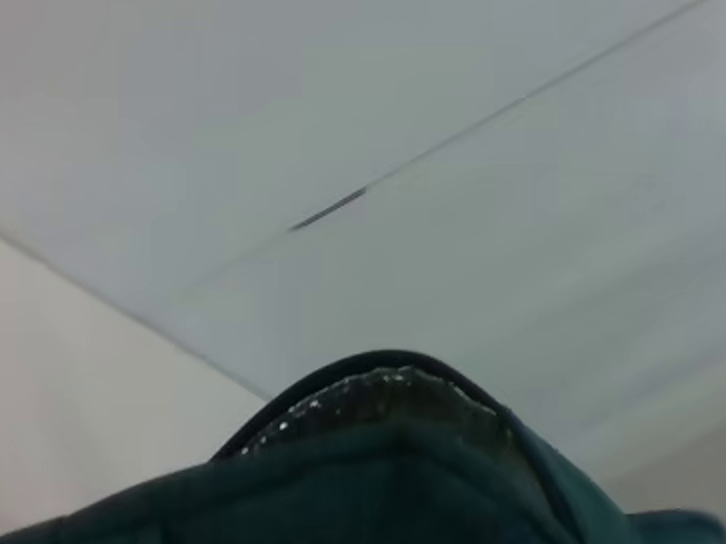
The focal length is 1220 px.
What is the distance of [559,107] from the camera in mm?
662

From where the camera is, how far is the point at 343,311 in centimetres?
78.0

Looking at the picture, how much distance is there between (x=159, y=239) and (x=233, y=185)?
5.0cm

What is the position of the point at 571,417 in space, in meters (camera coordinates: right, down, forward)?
(0.211, 0.147, 1.223)

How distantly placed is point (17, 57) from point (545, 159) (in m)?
0.335

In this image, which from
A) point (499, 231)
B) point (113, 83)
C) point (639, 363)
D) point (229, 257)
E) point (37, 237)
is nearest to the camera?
point (113, 83)

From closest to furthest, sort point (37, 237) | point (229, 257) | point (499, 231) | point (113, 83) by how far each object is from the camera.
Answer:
point (113, 83), point (37, 237), point (229, 257), point (499, 231)

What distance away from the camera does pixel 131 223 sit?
0.596m

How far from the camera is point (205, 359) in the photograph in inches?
29.92

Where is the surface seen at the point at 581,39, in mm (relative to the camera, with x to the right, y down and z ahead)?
(108, -116, 609)

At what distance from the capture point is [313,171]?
618 mm

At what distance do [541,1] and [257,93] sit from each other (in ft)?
0.456

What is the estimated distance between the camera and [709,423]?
1.521m

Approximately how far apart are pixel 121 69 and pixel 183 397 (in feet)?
0.814

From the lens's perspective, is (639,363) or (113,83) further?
(639,363)

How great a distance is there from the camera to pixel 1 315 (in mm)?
527

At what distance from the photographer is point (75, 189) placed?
1.816 feet

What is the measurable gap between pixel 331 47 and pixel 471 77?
0.306 ft

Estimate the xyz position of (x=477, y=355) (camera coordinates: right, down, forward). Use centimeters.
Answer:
(8.9, 6.5, 95.1)

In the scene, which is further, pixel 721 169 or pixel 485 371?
pixel 485 371

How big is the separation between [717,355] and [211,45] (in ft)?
2.843

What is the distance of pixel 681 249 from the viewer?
3.042ft
